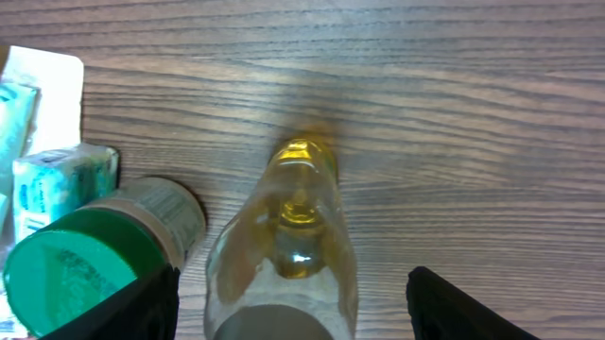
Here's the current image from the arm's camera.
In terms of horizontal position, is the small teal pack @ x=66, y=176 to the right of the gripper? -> No.
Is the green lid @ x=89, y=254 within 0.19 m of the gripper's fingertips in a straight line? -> Yes.
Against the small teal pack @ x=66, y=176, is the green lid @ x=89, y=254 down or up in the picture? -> Down.
